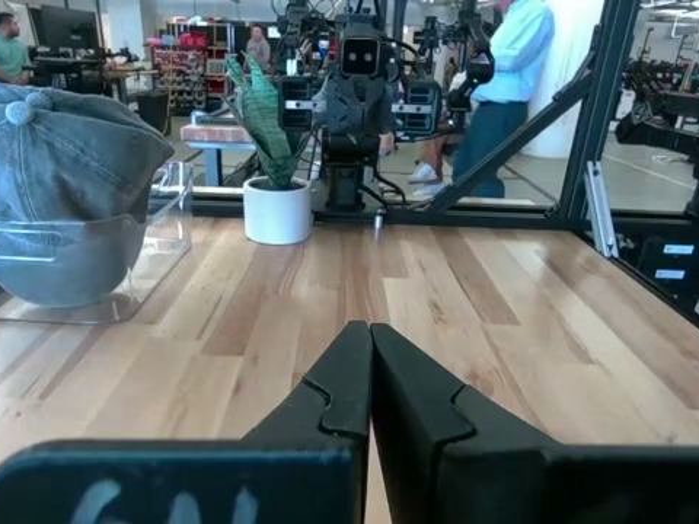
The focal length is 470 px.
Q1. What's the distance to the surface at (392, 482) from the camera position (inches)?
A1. It's roughly 3.3in from the lens.

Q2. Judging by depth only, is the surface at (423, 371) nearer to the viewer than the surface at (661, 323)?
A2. yes

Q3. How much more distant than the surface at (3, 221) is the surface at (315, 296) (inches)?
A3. The surface at (315, 296) is farther by 6.3in.

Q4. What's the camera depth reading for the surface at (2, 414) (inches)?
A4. Estimated at 13.3in.

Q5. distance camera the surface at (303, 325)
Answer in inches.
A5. Roughly 18.6in.

